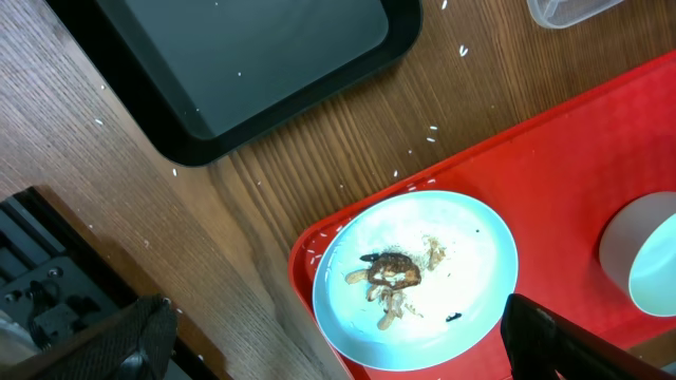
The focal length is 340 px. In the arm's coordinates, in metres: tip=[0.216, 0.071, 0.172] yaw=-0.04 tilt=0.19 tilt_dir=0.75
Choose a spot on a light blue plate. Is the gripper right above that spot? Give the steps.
Light blue plate: pixel (399, 348)
Spot straight below the gripper: (306, 158)
Gap right in the image ≈ 0.088 m
Gap up in the image ≈ -0.190 m
Image right, in the arm's axes = (cos(yaw), sin(yaw)) = (cos(-0.04), sin(-0.04)) = (0.999, -0.040)
Image up, in the arm's axes = (-sin(yaw), cos(yaw)) = (0.040, 0.999)
Move = gap right × image right + gap up × image up = 0.088 × (0.999, -0.040) + (-0.190) × (0.040, 0.999) = (0.080, -0.193) m
New position = tip + move = (0.216, 0.071) + (0.080, -0.193) = (0.296, -0.122) m
Length of the move = √(0.080² + (-0.193)²) = 0.209 m
Lined up (within 0.02 m)? 0.209 ≥ 0.02, so no
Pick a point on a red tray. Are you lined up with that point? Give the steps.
Red tray: pixel (583, 158)
Spot straight below the gripper: (306, 158)
Gap right in the image ≈ 0.244 m
Gap up in the image ≈ -0.003 m
Image right, in the arm's axes = (cos(yaw), sin(yaw)) = (cos(-0.04), sin(-0.04)) = (0.999, -0.040)
Image up, in the arm's axes = (-sin(yaw), cos(yaw)) = (0.040, 0.999)
Move = gap right × image right + gap up × image up = 0.244 × (0.999, -0.040) + (-0.003) × (0.040, 0.999) = (0.244, -0.013) m
New position = tip + move = (0.216, 0.071) + (0.244, -0.013) = (0.460, 0.058) m
Length of the move = √(0.244² + (-0.013)²) = 0.244 m
Lined up (within 0.02 m)? 0.244 ≥ 0.02, so no
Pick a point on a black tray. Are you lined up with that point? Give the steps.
Black tray: pixel (186, 140)
Spot straight below the gripper: (306, 158)
Gap right in the image ≈ -0.086 m
Gap up in the image ≈ 0.017 m
Image right, in the arm's axes = (cos(yaw), sin(yaw)) = (cos(-0.04), sin(-0.04)) = (0.999, -0.040)
Image up, in the arm's axes = (-sin(yaw), cos(yaw)) = (0.040, 0.999)
Move = gap right × image right + gap up × image up = -0.086 × (0.999, -0.040) + 0.017 × (0.040, 0.999) = (-0.085, 0.020) m
New position = tip + move = (0.216, 0.071) + (-0.085, 0.020) = (0.131, 0.091) m
Length of the move = √((-0.085)² + 0.020²) = 0.087 m
Lined up (within 0.02 m)? 0.087 ≥ 0.02, so no
